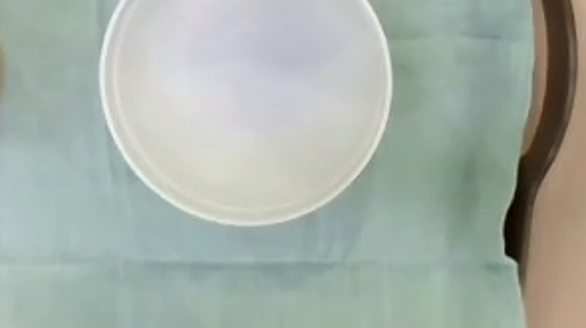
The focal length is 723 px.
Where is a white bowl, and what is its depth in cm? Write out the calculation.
Pixel: (245, 80)
Edge pixels: (99, 79), (392, 79)
Apparent size = 392 − 99 = 293 px
True size ≈ 11.5 cm
Distance = focal length × true size / apparent size = 723 × 11.5 / 293 = 28.4 cm
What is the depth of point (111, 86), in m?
0.281
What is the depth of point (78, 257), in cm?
36.3
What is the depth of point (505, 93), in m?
0.311
